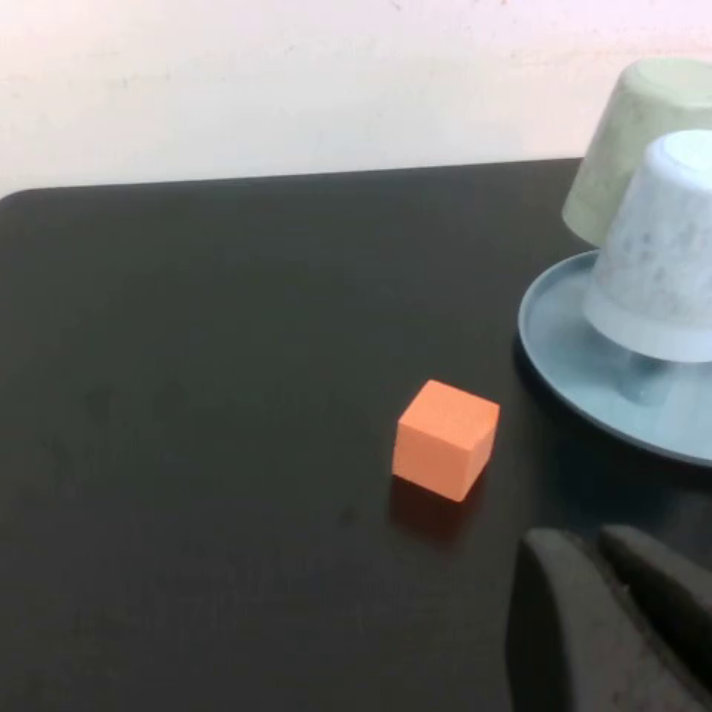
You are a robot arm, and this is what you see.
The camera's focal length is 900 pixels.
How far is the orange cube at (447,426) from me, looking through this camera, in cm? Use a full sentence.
The orange cube at (447,426) sits 39.1 centimetres from the camera.
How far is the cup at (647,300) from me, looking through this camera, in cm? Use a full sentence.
The cup at (647,300) sits 39.8 centimetres from the camera.
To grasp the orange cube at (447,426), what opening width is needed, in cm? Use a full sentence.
The orange cube at (447,426) is approximately 4.5 centimetres in width.
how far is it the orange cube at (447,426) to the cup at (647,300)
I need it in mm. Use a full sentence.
As the crow flies, the orange cube at (447,426) to the cup at (647,300) is 104 millimetres.
